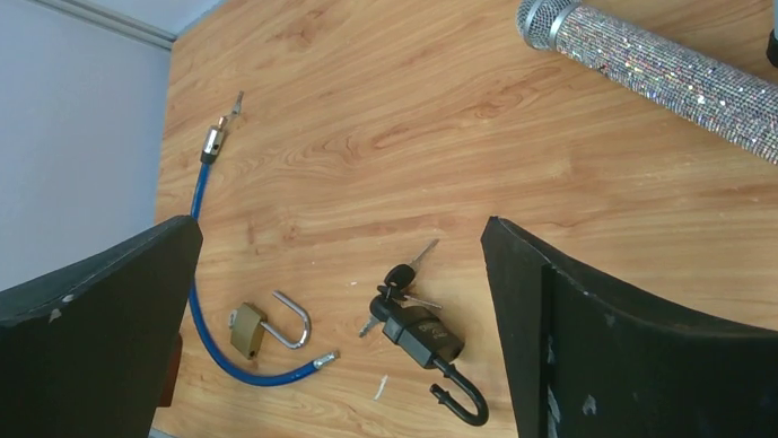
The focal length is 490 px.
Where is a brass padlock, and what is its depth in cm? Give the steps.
Pixel: (247, 318)
Edges: (241, 352), (250, 305)
Span in pixels = √((250 - 241)² + (352 - 305)²) = 48 px
True span ≈ 5.9 cm
Depth = focal length × true span / span in pixels = 490 × 5.9 / 48 = 60.2 cm
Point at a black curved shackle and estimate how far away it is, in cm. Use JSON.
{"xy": [477, 419], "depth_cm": 36.0}
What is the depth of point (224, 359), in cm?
64.6
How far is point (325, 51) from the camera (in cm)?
62.5
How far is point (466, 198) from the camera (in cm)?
43.6
